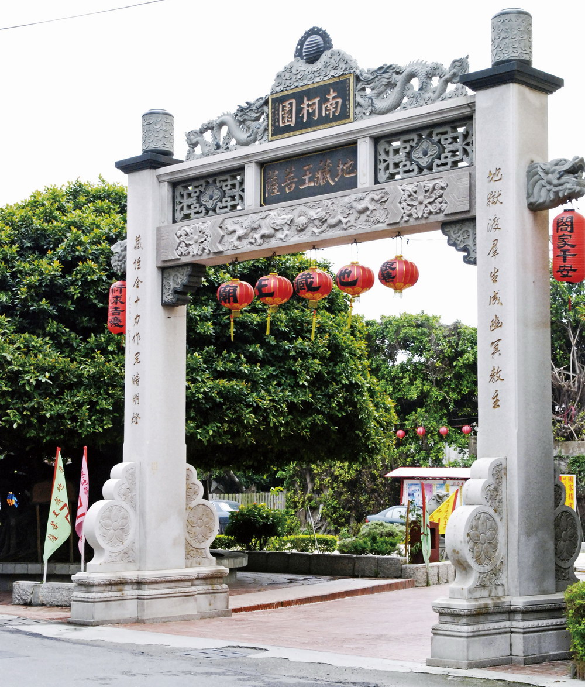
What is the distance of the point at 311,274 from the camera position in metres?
10.7

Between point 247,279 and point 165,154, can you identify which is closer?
point 165,154

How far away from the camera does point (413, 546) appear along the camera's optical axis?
17422mm

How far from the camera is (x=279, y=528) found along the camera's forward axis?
19594mm

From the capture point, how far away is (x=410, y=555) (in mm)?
17469

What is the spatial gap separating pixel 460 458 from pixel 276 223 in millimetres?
28146

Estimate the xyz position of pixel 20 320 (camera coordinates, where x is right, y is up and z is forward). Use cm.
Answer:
(-438, 37, 1538)

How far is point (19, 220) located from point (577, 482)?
21.1 metres

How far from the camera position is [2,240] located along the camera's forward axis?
16.0m

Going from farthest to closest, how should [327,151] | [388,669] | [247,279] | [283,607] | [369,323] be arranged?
[369,323] > [247,279] > [283,607] > [327,151] > [388,669]

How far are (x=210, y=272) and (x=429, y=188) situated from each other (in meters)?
7.02

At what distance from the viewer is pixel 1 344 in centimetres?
1420

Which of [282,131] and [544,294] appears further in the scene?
[282,131]

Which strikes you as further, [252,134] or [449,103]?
[252,134]

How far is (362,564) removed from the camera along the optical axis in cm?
1733

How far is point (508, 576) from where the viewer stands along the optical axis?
28.0 feet

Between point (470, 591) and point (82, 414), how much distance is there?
24.9 feet

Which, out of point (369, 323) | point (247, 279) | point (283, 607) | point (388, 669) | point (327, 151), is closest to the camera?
point (388, 669)

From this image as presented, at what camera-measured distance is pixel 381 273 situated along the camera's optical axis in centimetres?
988

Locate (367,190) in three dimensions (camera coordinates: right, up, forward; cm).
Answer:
(79, 161, 1004)

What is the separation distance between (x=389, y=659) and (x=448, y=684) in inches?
60.1

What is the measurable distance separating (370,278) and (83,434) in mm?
5916

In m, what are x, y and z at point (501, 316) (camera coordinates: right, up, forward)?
(1.92, 0.25, 8.77)
